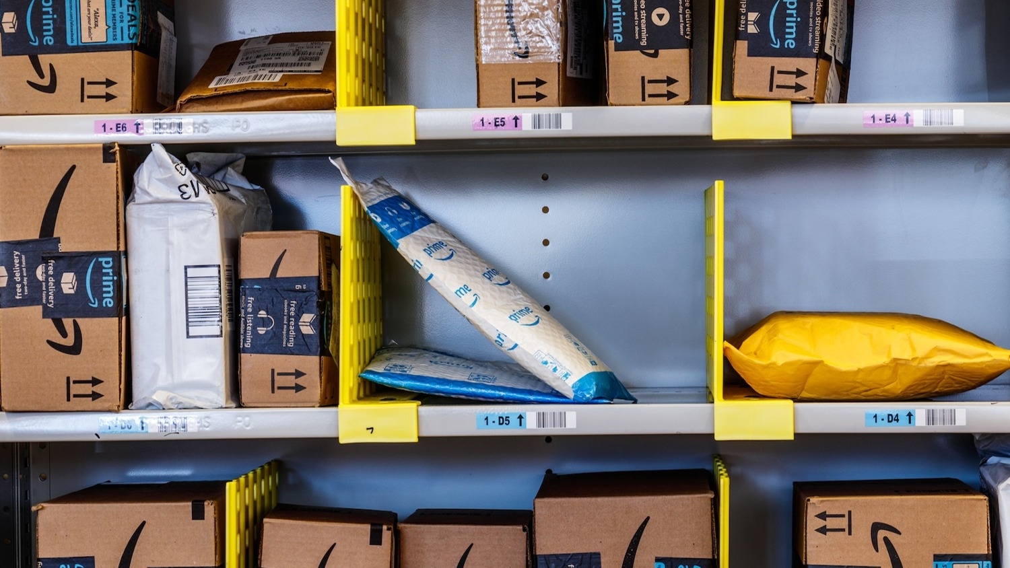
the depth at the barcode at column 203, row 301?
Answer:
39.2 inches
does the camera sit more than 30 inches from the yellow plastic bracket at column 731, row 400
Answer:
yep
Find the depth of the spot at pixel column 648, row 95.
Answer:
38.2 inches
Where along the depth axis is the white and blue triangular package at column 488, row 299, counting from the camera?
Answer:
40.0 inches
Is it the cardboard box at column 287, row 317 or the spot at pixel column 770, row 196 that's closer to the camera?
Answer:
the cardboard box at column 287, row 317
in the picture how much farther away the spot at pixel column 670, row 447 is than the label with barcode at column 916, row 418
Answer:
8.7 inches
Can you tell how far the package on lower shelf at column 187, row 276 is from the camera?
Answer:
39.2 inches
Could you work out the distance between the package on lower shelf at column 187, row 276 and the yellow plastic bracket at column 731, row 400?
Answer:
21.0 inches
